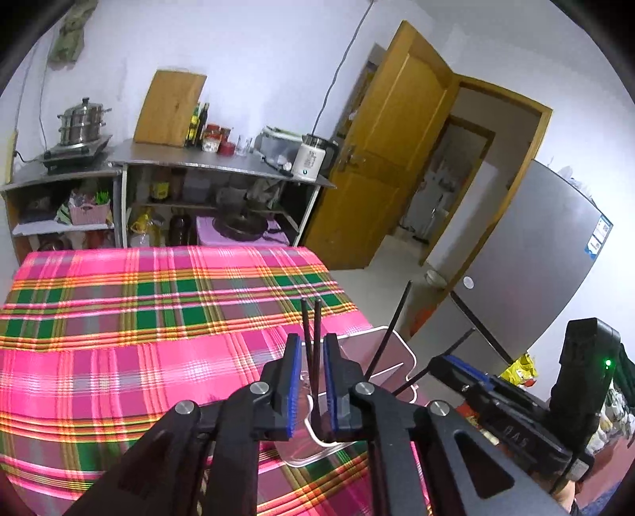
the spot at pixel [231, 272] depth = 480mm
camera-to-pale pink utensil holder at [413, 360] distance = 264mm
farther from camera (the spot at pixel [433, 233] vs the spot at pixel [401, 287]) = the spot at pixel [433, 233]
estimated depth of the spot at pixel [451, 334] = 1047mm
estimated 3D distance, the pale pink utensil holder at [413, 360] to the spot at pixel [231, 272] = 377mm
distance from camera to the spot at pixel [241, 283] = 466mm
